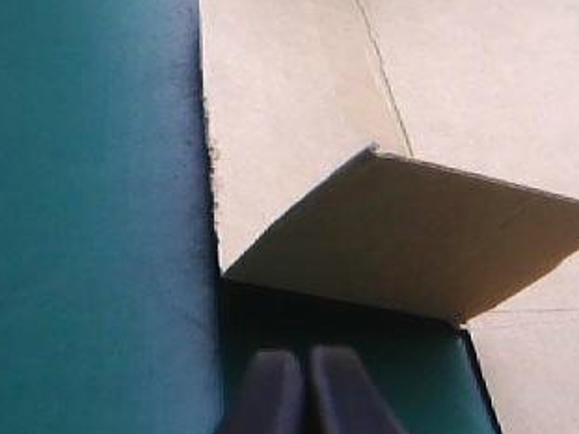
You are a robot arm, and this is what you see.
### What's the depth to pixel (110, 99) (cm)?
Close to 42.1 cm.

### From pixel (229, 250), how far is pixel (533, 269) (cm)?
Around 10.2 cm, point to point.

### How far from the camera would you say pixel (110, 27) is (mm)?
Around 462 mm.

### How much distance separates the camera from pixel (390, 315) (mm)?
That's 341 mm.

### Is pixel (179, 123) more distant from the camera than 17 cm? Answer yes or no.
Yes

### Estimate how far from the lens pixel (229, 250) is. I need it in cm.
Depth: 32.1 cm.

